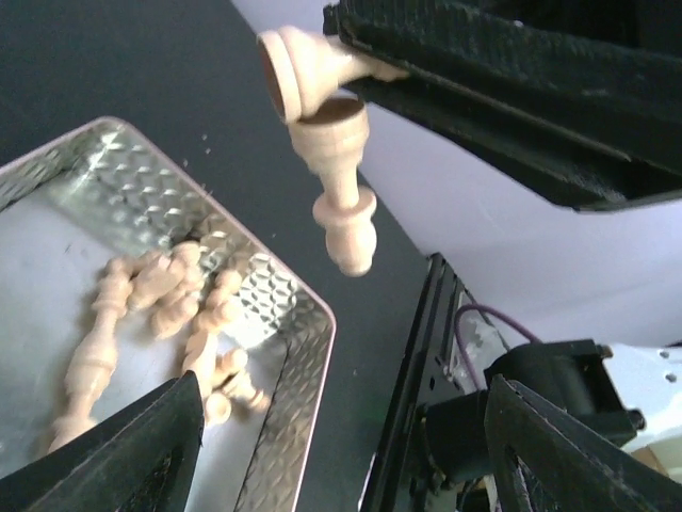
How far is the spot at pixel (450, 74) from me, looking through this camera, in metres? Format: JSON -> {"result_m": 0.075}
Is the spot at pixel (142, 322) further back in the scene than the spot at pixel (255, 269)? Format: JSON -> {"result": false}
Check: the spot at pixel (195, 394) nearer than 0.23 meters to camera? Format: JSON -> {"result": true}
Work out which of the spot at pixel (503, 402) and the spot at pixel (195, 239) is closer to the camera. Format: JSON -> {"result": "spot at pixel (503, 402)"}
